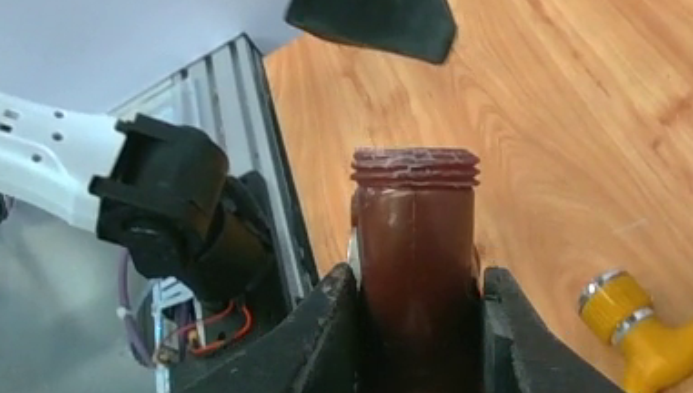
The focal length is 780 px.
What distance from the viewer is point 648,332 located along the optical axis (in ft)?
1.343

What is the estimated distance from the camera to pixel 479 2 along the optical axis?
683 mm

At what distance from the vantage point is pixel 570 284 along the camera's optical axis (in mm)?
481

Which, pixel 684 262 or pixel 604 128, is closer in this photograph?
pixel 684 262

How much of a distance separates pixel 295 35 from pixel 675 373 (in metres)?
0.567

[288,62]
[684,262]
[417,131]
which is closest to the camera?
[684,262]

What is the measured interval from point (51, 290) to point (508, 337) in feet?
2.314

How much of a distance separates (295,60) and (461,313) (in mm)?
664

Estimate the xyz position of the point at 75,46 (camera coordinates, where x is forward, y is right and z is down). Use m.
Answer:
(0.819, -0.265, -0.150)

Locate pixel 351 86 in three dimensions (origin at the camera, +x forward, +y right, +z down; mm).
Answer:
(704, 8, -98)

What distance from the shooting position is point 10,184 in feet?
1.687

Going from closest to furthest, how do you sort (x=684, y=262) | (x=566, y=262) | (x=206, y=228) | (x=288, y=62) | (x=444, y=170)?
(x=444, y=170)
(x=684, y=262)
(x=566, y=262)
(x=206, y=228)
(x=288, y=62)

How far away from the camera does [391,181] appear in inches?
4.63

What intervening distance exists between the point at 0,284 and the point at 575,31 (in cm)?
58.0

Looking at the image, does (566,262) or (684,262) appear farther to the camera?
(566,262)

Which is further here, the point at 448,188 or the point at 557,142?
the point at 557,142

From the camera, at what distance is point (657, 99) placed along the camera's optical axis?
20.75 inches

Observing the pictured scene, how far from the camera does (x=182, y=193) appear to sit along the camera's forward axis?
0.516 meters

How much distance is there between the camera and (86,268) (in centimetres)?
73.7

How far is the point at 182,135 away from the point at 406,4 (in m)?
0.319

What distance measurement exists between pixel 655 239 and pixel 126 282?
430 mm

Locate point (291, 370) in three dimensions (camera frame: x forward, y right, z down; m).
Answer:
(0.096, -0.006, 0.021)

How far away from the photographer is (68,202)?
0.511 m
